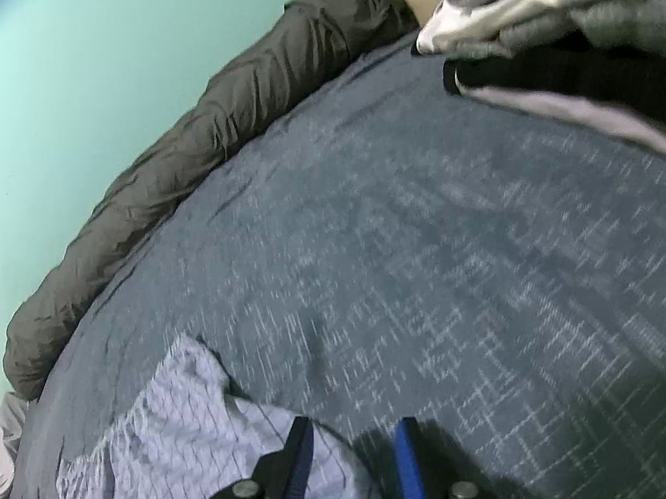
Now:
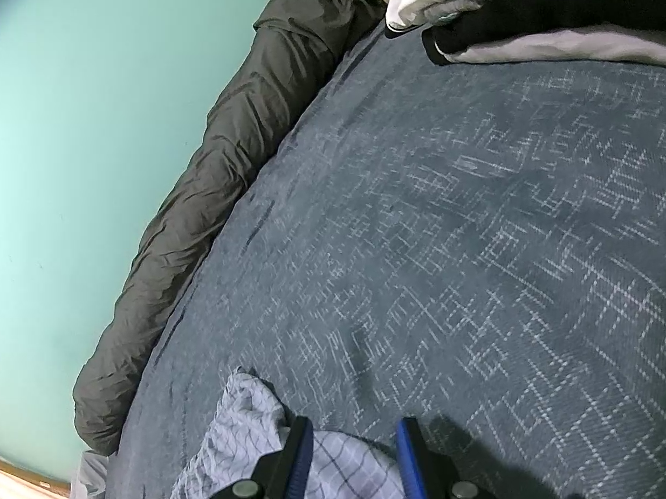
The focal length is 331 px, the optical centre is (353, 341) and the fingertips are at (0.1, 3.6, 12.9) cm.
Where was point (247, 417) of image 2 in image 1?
[191, 381]
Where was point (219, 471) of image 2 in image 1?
[151, 432]
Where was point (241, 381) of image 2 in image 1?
[188, 346]
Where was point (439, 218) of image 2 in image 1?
[418, 232]
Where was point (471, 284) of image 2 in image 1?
[437, 297]
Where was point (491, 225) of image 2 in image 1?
[465, 249]
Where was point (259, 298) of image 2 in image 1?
[219, 269]
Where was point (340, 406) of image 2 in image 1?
[289, 384]
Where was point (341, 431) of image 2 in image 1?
[290, 410]
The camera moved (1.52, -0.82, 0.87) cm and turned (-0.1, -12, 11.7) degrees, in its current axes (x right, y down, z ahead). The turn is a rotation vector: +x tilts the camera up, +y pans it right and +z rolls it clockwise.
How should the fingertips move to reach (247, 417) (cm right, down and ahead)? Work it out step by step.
Same point in image 1: (191, 381)
Lens distortion: too large to triangulate
Estimated depth: about 23.4 cm
Right of the camera: about -7.9 cm
Down from the camera: about 5.6 cm
From the fingertips = (right, down, depth) - fingertips = (-7.9, 5.6, 23.4) - (0.1, 3.6, 12.9) = (-8.0, 2.0, 10.5) cm
Between the fingers? no
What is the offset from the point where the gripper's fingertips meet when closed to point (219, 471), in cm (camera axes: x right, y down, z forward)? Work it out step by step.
Same point in image 1: (151, 432)
Lens distortion: too large to triangulate
Estimated depth: about 24.7 cm
Right of the camera: about -11.3 cm
Down from the camera: about 10.9 cm
From the fingertips = (right, down, depth) - fingertips = (-11.3, 10.9, 24.7) - (0.1, 3.6, 12.9) = (-11.4, 7.3, 11.8) cm
Between the fingers? no
